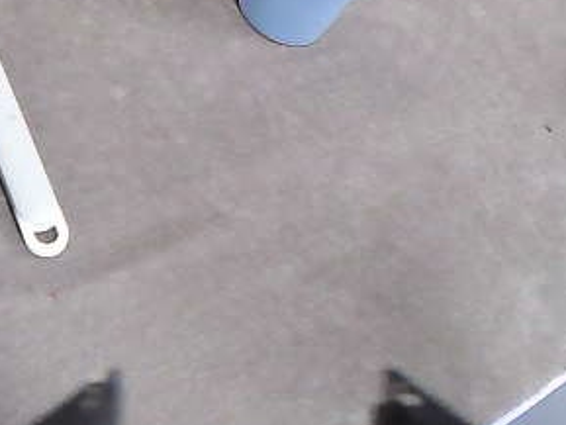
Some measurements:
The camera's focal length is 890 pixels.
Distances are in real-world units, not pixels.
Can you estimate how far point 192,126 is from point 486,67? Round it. Point 192,126 lies at a distance from point 486,67 of about 9 inches.
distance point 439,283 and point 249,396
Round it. Taking depth into account, point 439,283 and point 249,396 are 5 inches apart.
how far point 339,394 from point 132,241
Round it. In the real scene, point 339,394 and point 132,241 are separated by 5 inches, point to point.
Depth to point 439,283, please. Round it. The depth of point 439,283 is 18 inches.
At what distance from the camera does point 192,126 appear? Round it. The distance from the camera to point 192,126 is 18 inches.
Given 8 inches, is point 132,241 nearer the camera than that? No
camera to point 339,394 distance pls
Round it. Along the camera's viewing axis, point 339,394 is 16 inches out.
